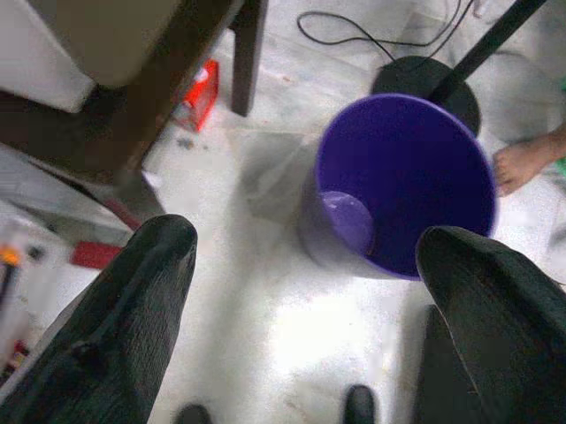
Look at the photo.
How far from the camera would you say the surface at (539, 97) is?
102.0 cm
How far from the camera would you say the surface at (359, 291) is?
77.3 cm
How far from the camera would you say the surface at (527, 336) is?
6.2 cm
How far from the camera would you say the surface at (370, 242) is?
79.6 cm
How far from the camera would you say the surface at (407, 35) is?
98.6 cm
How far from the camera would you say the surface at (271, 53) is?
89.1 cm
